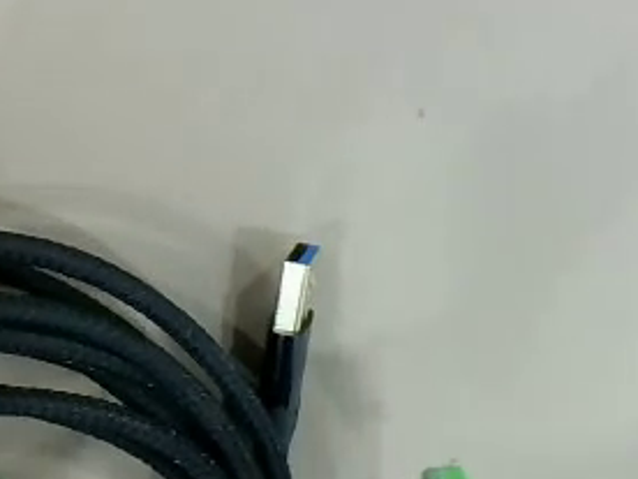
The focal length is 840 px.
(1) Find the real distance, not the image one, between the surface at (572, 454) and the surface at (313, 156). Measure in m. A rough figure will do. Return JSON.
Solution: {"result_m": 0.09}
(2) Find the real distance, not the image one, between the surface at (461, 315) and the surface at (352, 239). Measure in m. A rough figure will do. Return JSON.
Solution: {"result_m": 0.03}
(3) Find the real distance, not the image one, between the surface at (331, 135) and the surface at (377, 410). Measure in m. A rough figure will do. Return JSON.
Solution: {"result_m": 0.06}
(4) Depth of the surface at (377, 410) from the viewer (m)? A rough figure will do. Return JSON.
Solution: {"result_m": 0.16}
